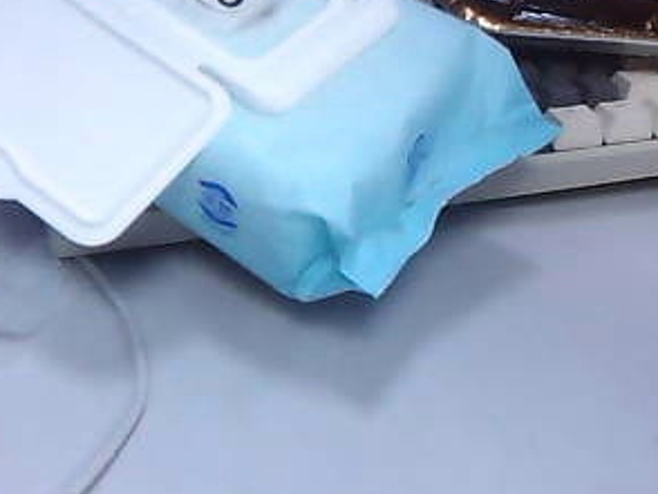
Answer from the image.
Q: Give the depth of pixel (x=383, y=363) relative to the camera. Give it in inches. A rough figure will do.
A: 13 in
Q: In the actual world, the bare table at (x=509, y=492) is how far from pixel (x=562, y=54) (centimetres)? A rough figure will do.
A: 20 cm
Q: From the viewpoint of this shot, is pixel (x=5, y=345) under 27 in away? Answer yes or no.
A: yes
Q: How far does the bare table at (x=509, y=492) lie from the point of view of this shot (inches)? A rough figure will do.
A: 12 in
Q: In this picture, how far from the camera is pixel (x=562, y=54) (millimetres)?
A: 416 mm
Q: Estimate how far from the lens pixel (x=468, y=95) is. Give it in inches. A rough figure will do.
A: 13 in
